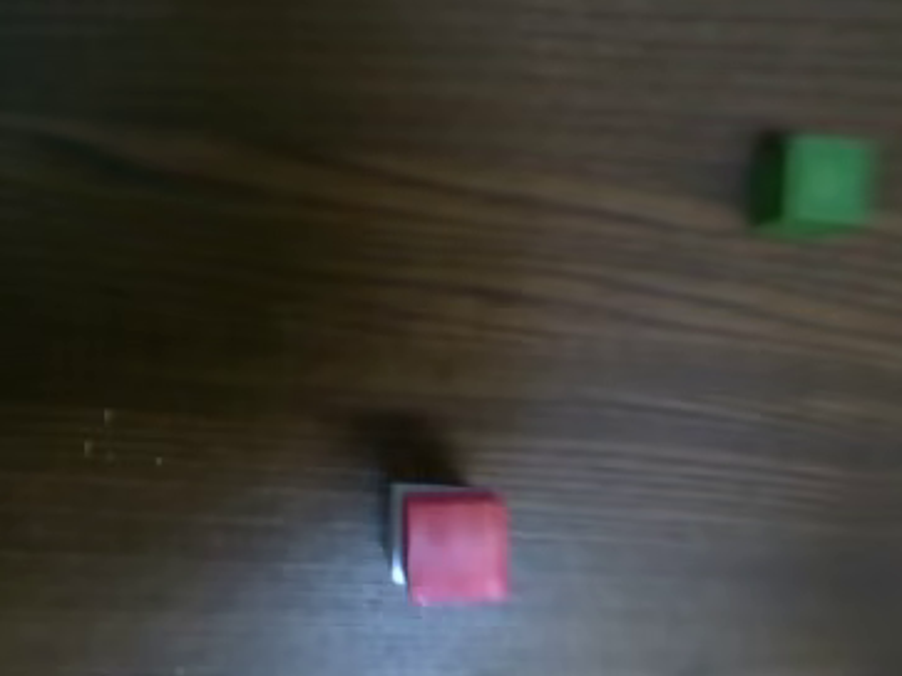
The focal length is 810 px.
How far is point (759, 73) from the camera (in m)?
0.26
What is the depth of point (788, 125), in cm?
25.8
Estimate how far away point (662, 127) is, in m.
0.25
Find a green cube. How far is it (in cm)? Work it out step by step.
Location: (811, 167)
Opposite edges: (753, 182), (870, 190)
Size in pixels = sqrt((870 - 753)^2 + (190 - 182)^2) = 117 px
Actual size ≈ 3.5 cm
Depth = focal length * actual size / size in pixels = 810 * 3.5 / 117 = 24.2 cm
